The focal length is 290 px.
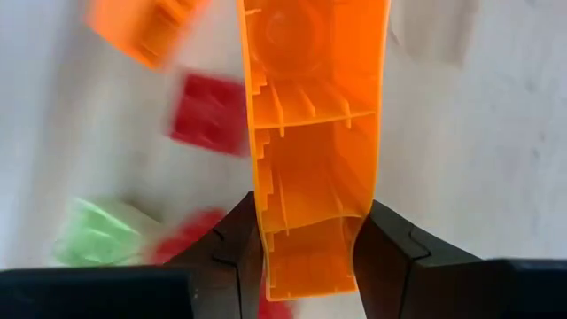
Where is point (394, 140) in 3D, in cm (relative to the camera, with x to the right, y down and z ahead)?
(4.9, -0.7, 12.4)

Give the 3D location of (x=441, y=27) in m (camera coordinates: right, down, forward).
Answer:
(0.069, -0.056, 0.124)

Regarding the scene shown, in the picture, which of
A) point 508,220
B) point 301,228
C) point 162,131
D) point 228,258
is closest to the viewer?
point 228,258

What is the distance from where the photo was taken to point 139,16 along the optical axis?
0.123 m

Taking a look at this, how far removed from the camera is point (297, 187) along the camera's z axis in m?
0.096

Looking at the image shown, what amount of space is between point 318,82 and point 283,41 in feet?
0.069

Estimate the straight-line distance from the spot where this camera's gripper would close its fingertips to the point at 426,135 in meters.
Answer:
0.060

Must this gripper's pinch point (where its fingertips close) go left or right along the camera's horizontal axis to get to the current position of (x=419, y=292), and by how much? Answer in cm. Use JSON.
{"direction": "right", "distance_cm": 1.7}

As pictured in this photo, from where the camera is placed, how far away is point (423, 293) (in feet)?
0.184

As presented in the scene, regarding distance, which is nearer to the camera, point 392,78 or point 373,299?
point 373,299

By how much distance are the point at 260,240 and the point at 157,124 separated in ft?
0.303

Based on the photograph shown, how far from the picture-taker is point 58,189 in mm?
153

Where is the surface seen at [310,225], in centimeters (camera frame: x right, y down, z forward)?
(0.9, 2.1, 8.8)

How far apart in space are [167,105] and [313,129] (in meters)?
0.081

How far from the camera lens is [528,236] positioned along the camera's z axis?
0.113 meters

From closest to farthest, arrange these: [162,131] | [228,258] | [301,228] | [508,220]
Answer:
[228,258], [301,228], [508,220], [162,131]

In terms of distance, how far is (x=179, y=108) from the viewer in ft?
0.402

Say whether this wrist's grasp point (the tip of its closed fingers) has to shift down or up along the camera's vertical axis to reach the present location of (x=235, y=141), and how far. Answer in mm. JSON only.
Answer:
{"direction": "up", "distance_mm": 26}

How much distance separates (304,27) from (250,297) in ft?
0.308

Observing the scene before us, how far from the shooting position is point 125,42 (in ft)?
0.409

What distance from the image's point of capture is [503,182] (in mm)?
115

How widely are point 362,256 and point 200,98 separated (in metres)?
0.087

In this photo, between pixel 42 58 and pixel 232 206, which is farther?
pixel 42 58

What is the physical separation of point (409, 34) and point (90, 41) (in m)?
0.164

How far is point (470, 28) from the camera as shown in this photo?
0.401 ft

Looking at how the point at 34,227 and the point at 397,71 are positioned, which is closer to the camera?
the point at 397,71

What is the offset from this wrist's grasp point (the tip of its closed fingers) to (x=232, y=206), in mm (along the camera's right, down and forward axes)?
(-34, 4, 26)
